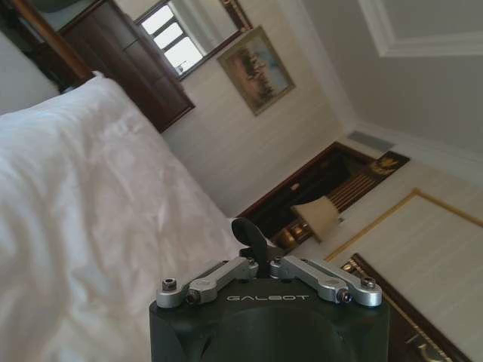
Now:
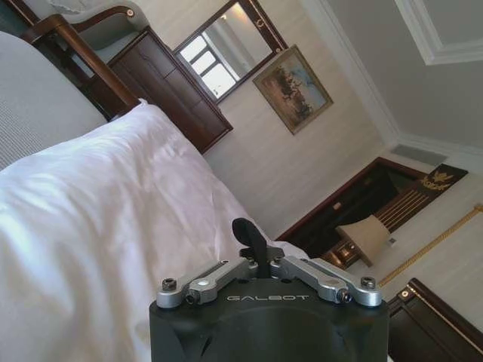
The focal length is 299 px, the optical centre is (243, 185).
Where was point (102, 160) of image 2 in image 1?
[48, 133]
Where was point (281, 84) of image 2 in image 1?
[245, 64]
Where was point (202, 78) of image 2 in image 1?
[165, 53]
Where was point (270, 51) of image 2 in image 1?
[236, 30]
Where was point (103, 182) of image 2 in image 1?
[48, 153]
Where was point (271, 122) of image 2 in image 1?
[234, 102]
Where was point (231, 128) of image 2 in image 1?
[193, 106]
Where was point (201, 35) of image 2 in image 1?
[167, 4]
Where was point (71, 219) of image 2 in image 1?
[14, 183]
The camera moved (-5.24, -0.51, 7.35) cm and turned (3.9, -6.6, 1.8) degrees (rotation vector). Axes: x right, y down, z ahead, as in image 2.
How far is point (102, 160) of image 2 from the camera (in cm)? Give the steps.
Same point in image 1: (48, 133)
Lens distortion: small
Without the rotation = (48, 133) rotated by (-3.9, 6.6, -1.8) degrees = (94, 162)
Disparity in x = 94 − 102 = -8 px, too small to triangulate
Depth by eye ≈ 48.8 cm
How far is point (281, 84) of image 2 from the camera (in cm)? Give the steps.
Same point in image 1: (245, 64)
Lens distortion: small
Without the rotation = (245, 64) rotated by (-3.9, 6.6, -1.8) degrees = (276, 86)
Disparity in x = 276 − 281 = -5 px, too small to triangulate
Depth by eye ≈ 334.1 cm
